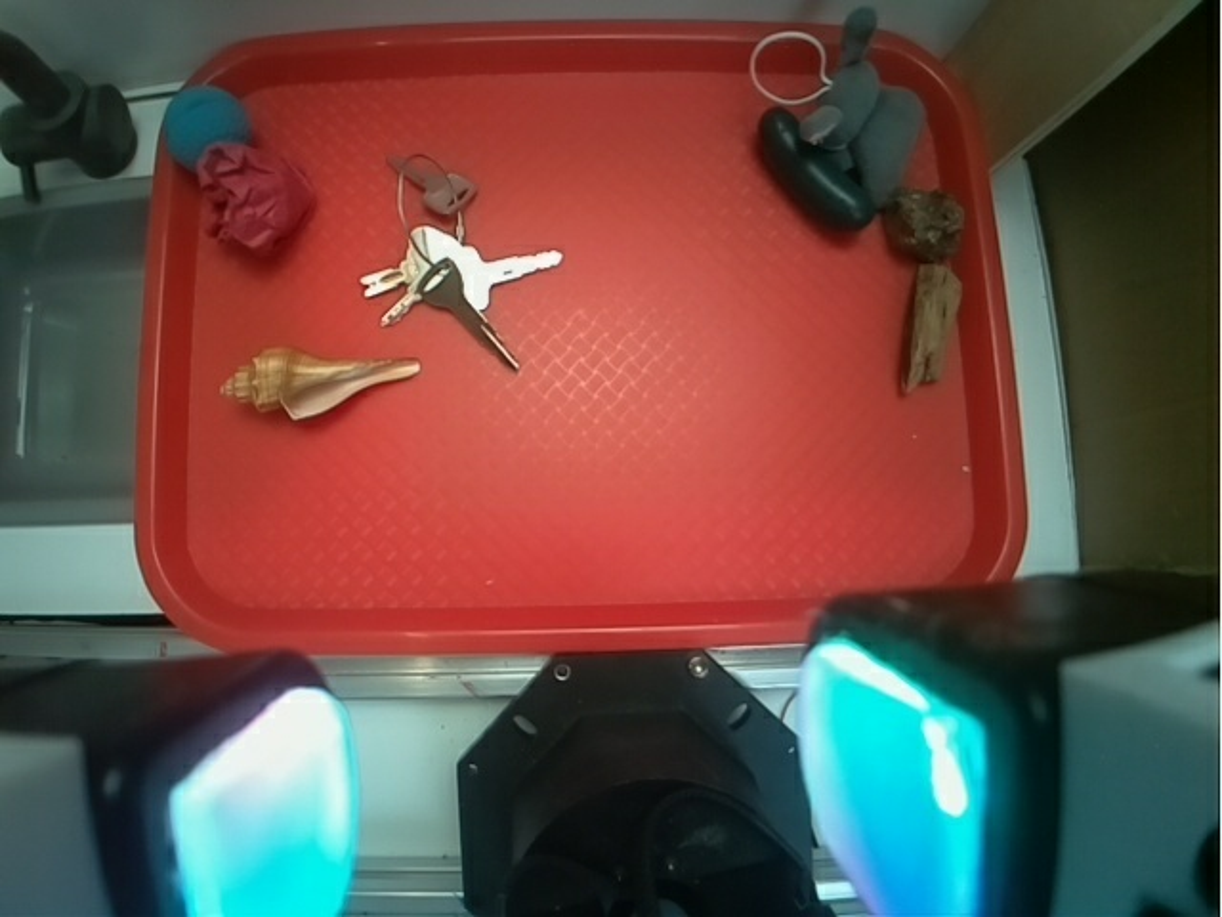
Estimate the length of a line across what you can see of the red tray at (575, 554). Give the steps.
True size ≈ 40.6 cm
Edge pixels: (144, 341), (1009, 334)
Size in pixels = √((1009 - 144)² + (341 - 334)²) = 865 px
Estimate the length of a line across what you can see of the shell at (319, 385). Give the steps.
True size ≈ 2.5 cm
Edge pixels: (317, 415), (322, 358)
Size in pixels = √((322 - 317)² + (415 - 358)²) = 57 px
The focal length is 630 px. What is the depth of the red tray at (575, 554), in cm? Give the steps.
Distance from the camera = focal length × true size / size in pixels = 630 × 40.6 / 865 = 29.6 cm
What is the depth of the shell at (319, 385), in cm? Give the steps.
Distance from the camera = focal length × true size / size in pixels = 630 × 2.5 / 57 = 27.6 cm
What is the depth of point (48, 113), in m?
0.273
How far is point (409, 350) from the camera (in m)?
0.295
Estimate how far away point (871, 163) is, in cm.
28.8
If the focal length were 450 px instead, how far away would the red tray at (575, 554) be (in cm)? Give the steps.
Distance from the camera = focal length × true size / size in pixels = 450 × 40.6 / 865 = 21.1 cm
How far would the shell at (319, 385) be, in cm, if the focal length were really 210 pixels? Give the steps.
Distance from the camera = focal length × true size / size in pixels = 210 × 2.5 / 57 = 9.2 cm
